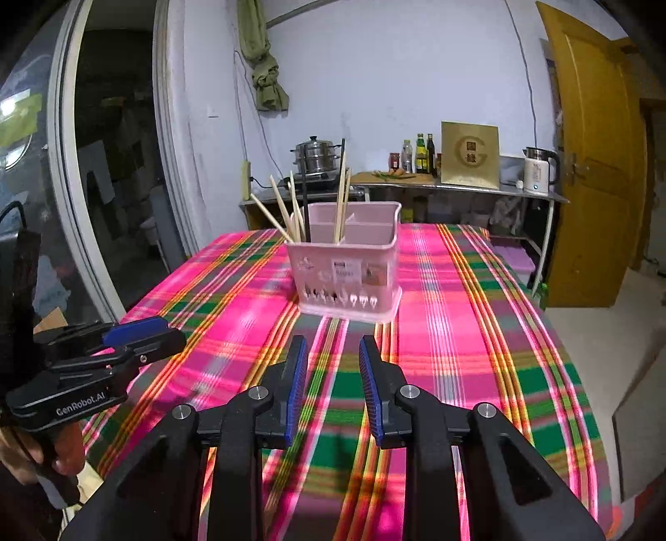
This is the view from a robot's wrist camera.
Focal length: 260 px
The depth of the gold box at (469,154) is 37.7 inches.
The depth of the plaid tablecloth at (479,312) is 12.6 inches.
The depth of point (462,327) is 11.9 inches.
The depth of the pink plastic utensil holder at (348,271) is 12.6 inches.
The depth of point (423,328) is 12.4 inches.
